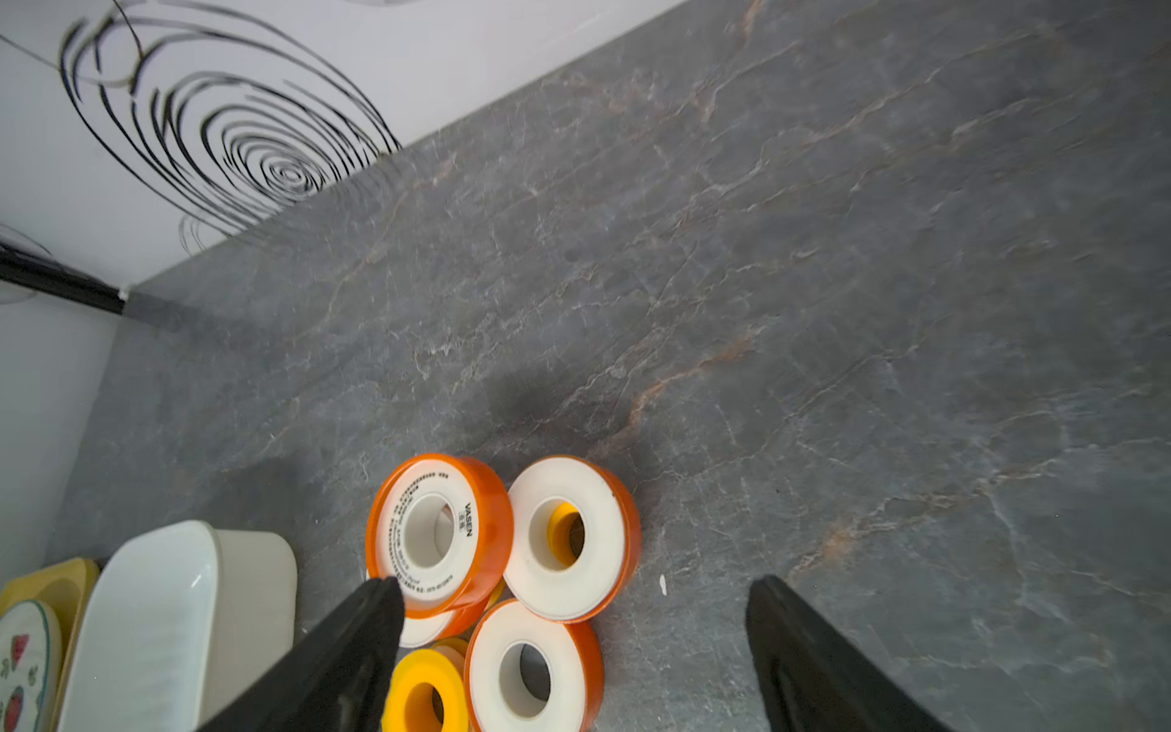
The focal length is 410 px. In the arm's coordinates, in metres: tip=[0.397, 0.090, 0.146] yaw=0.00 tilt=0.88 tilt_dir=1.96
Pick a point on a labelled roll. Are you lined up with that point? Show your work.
Labelled roll: pixel (563, 577)
Going straight down, the gripper lands at: (685, 554)
Gap right in the image ≈ -0.049 m
Gap up in the image ≈ -0.009 m
Image right, in the arm's axes = (cos(yaw), sin(yaw)) = (cos(0.00), sin(0.00)) = (1.000, 0.000)
Image up, in the arm's axes = (-sin(yaw), cos(yaw)) = (0.000, 1.000)
Move = gap right × image right + gap up × image up = -0.049 × (1.000, 0.000) + (-0.009) × (0.000, 1.000) = (-0.049, -0.009) m
New position = tip + move = (0.397, 0.090) + (-0.049, -0.009) = (0.348, 0.081) m
Distance to move = √((-0.049)² + (-0.009)²) = 0.050 m
Lined up (within 0.02 m)? 0.050 ≥ 0.02, so no
